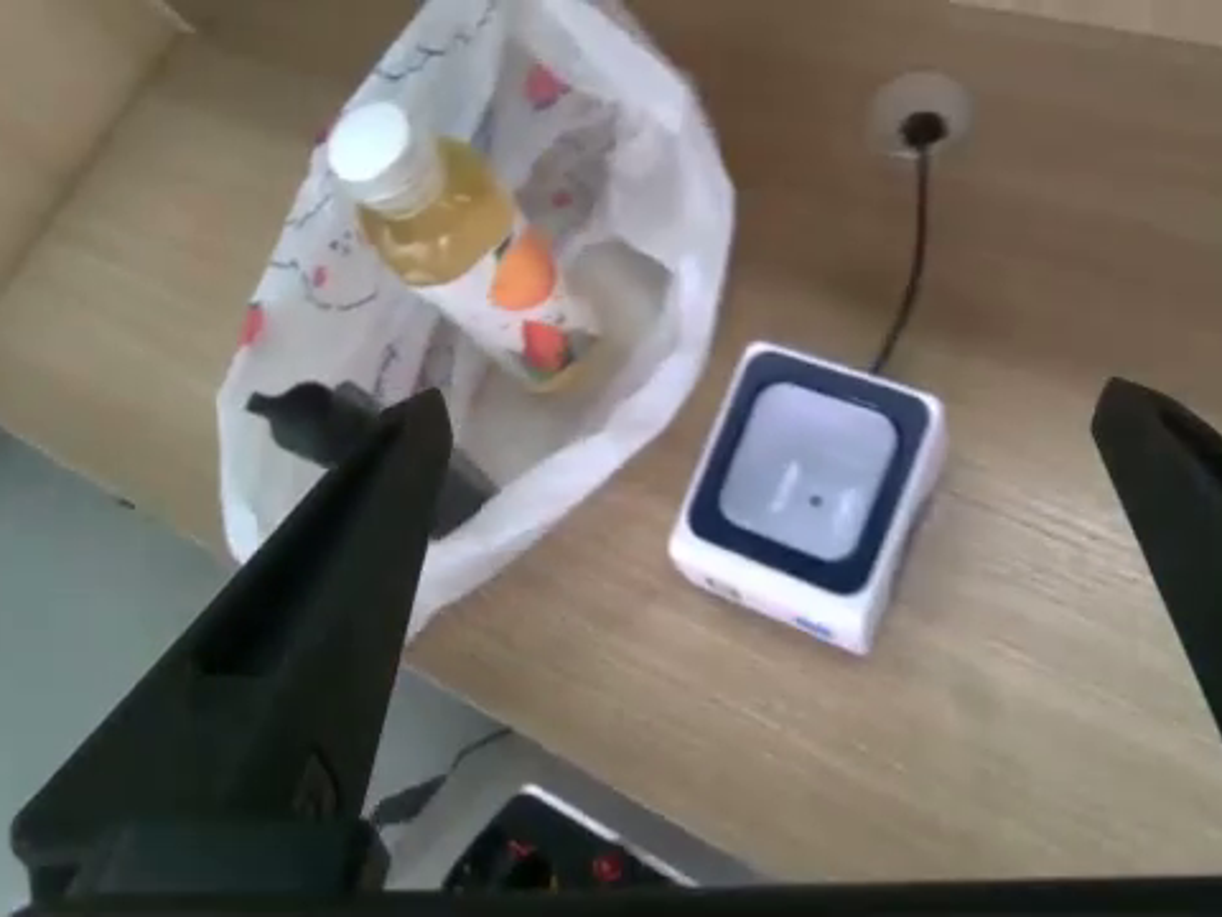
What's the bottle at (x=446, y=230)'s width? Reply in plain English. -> Measured across, the bottle at (x=446, y=230) comes to 5.7 centimeters.
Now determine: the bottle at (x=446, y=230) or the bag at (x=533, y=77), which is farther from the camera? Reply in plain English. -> Out of the bottle at (x=446, y=230) and the bag at (x=533, y=77), the one further from the camera is the bag.
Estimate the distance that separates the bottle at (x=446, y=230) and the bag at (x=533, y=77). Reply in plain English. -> A string stretched from the bottle at (x=446, y=230) to the bag at (x=533, y=77) would measure 17.9 centimeters.
